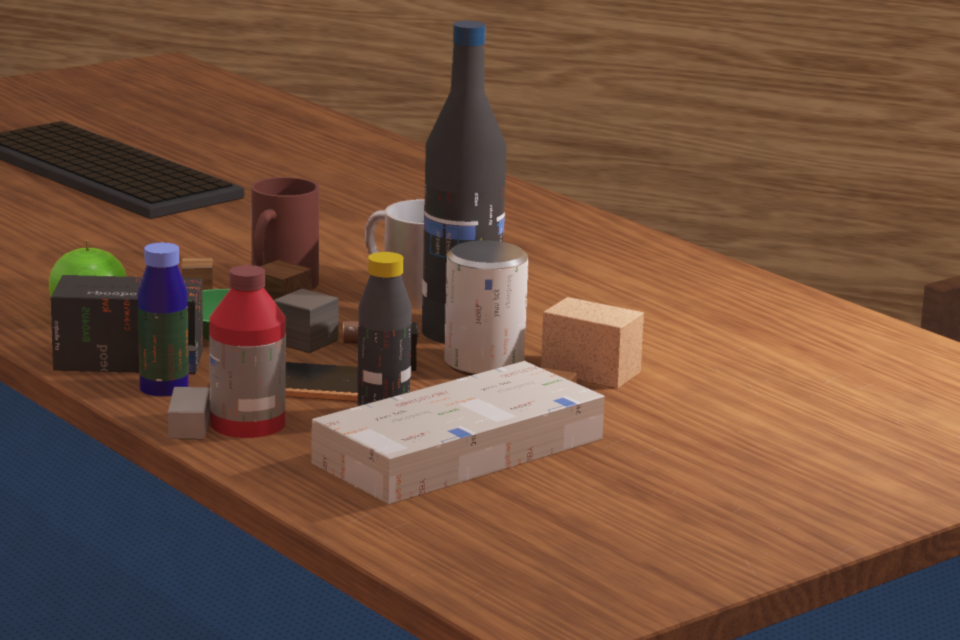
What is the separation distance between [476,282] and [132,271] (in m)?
0.455

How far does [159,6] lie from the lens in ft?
16.717

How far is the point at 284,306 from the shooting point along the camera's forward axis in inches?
90.23

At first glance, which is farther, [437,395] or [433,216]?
[433,216]

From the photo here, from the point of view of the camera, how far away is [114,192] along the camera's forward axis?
2.712 metres

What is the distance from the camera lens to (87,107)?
310.6 centimetres

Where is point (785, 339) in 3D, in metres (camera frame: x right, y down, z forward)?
(0.294, 0.019, 2.363)

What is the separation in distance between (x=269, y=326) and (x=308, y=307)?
214 mm

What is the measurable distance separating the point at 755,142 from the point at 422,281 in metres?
2.441

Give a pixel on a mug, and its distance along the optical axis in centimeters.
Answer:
(285, 223), 242.4 centimeters

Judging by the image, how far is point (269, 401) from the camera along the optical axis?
6.855 ft

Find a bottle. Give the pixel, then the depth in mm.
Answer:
(461,173), 2266 mm

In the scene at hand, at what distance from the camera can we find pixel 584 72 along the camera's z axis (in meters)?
4.828

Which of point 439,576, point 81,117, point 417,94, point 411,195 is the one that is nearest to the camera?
point 439,576

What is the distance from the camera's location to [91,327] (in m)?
2.216

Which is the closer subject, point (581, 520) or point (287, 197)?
point (581, 520)

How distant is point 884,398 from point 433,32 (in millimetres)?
2801

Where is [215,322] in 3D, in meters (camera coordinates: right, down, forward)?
(-0.223, 0.002, 2.073)

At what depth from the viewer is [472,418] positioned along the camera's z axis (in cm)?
204.0
